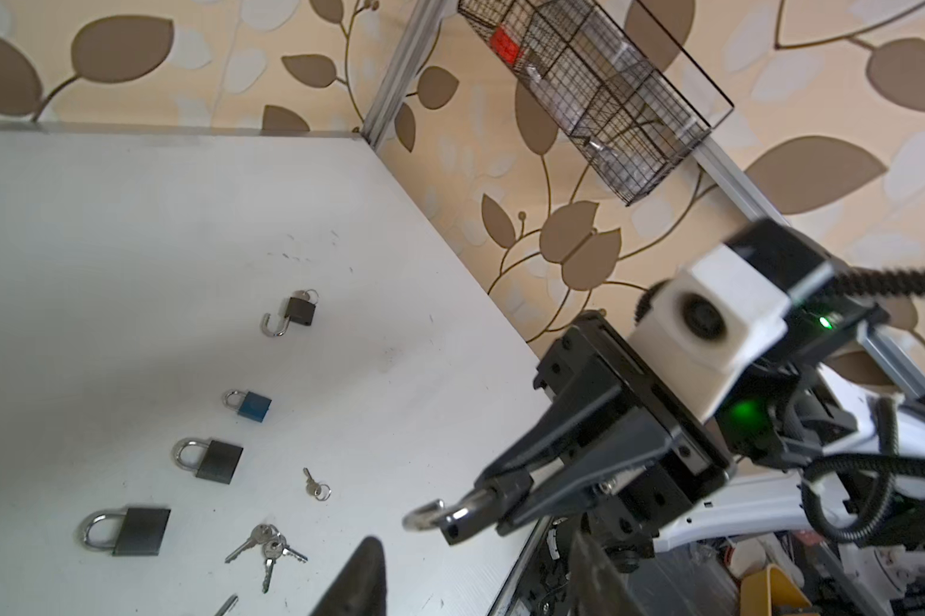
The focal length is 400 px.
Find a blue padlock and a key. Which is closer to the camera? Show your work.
Blue padlock: at (254, 404), depth ≈ 40.9 cm
Key: at (266, 533), depth ≈ 36.5 cm
Depths: 36.5 < 40.9
Closer to the camera: key
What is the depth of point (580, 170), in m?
0.691
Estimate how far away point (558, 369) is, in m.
0.230
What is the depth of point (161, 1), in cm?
46.0
